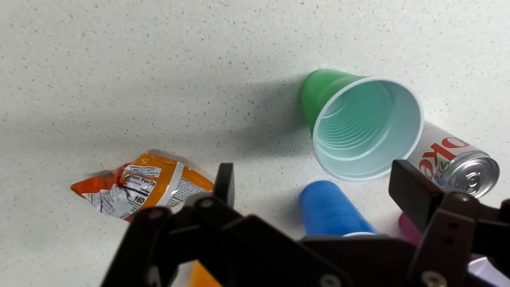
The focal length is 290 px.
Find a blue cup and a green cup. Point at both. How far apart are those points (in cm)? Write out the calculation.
Blue cup: pixel (332, 216), depth ≈ 31.4 cm
Green cup: pixel (363, 110), depth ≈ 30.6 cm
Offset across the image ≈ 11.8 cm
Depth offset = 31.4 - 30.6 = 0.8 cm
Distance = √(offset across the image² + depth offset²) = √(11.8² + 0.8²) = 11.8 cm
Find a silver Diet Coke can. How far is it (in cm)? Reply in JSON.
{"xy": [461, 168], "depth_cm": 28.4}
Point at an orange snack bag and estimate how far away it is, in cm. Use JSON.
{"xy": [153, 181], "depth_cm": 30.6}
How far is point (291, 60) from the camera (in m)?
0.324
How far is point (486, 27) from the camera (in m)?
0.331
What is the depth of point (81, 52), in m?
0.299
